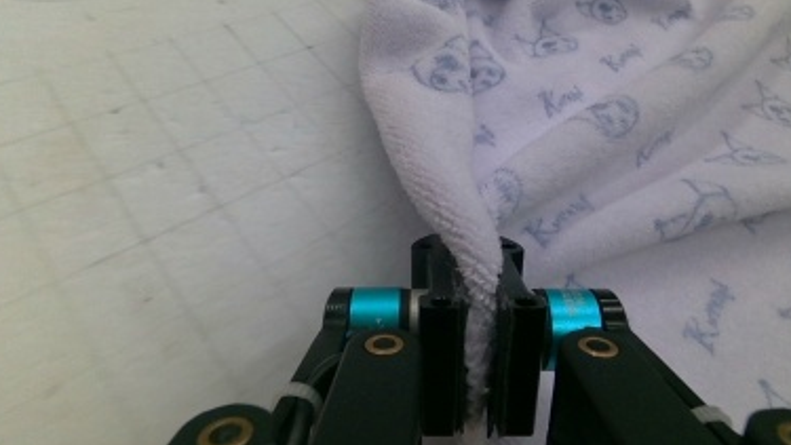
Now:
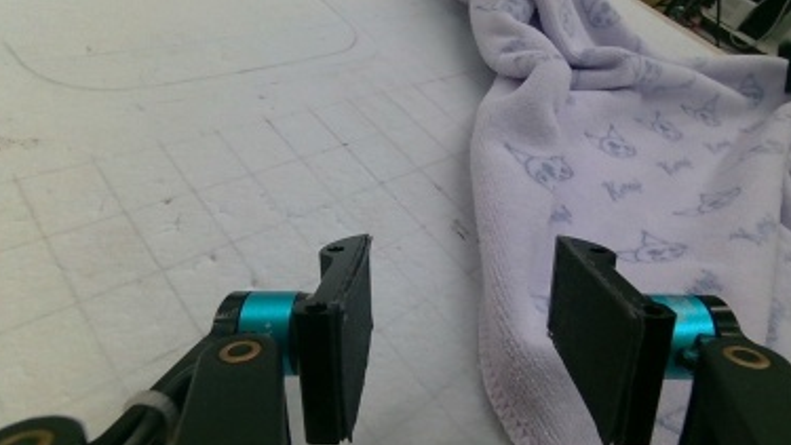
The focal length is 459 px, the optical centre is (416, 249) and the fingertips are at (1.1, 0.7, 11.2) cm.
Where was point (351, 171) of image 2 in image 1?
[314, 75]
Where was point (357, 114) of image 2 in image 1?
[326, 16]
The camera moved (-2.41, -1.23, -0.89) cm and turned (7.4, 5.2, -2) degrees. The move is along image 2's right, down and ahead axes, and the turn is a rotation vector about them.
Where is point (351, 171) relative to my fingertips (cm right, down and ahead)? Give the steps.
In image 1: (314, 75)
Lens distortion: small
Corrected for the turn = (314, 75) rotated by (-7.4, -5.2, 2) degrees = (279, 133)
Disparity in x = 279 - 351 = -72 px
Pixels from centre = 279 - 416 = -137 px
Depth = (focal length × move right - pixels from centre × move ahead) / disparity = (459 × (-2.41) - (-137) × (-0.89)) / (-72) = (-1106.19 - 121.93) / (-72) = -1228.12 / (-72) = 17.1 cm
Right of the camera = (x - centre x) × depth / focal length = (351 - 416) × 17.1 / 459 = -2.4 cm
Down from the camera = (y - centre y) × depth / focal length = (171 - 249) × 17.1 / 459 = -2.9 cm
Offset = (right, down, depth) - fingertips = (-2.4, -2.9, 17.1) - (1.1, 0.7, 11.2) = (-3.5, -3.6, 5.9) cm
Would the fingertips close on that exact spot? no
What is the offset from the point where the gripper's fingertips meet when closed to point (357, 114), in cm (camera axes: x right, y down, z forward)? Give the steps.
In image 1: (326, 16)
Lens distortion: small
Corrected for the turn = (326, 16) rotated by (-7.4, -5.2, 2) degrees = (295, 79)
Disparity in x = 295 - 357 = -62 px
Pixels from centre = 295 - 416 = -121 px
Depth = (focal length × move right - pixels from centre × move ahead) / disparity = (459 × (-2.41) - (-121) × (-0.89)) / (-62) = (-1106.19 - 107.69) / (-62) = -1213.88 / (-62) = 19.6 cm
Right of the camera = (x - centre x) × depth / focal length = (357 - 416) × 19.6 / 459 = -2.5 cm
Down from the camera = (y - centre y) × depth / focal length = (114 - 249) × 19.6 / 459 = -5.8 cm
Offset = (right, down, depth) - fingertips = (-2.5, -5.8, 19.6) - (1.1, 0.7, 11.2) = (-3.6, -6.5, 8.4) cm
Would the fingertips close on that exact spot? no
